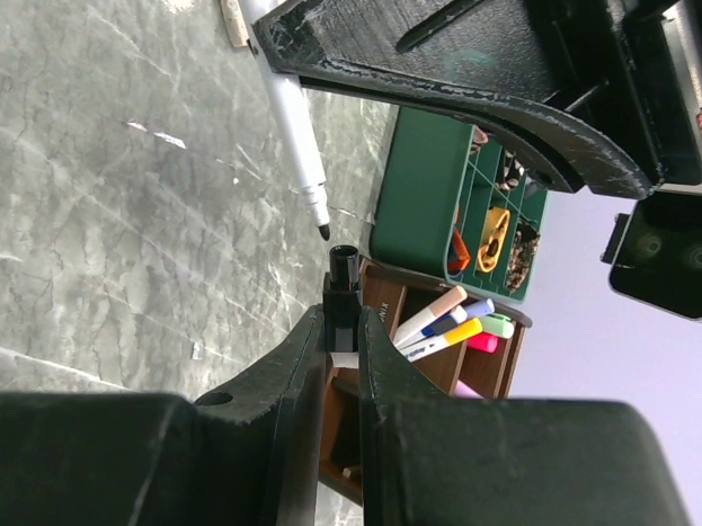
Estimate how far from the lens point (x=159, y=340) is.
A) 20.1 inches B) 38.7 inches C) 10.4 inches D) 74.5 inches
C
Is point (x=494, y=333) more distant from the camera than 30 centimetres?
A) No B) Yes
B
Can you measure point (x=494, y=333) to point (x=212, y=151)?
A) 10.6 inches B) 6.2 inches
A
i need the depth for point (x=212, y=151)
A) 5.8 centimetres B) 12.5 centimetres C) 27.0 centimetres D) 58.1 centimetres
C
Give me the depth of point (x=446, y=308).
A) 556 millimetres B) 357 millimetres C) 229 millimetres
B
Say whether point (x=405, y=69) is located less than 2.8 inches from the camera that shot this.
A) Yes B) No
B
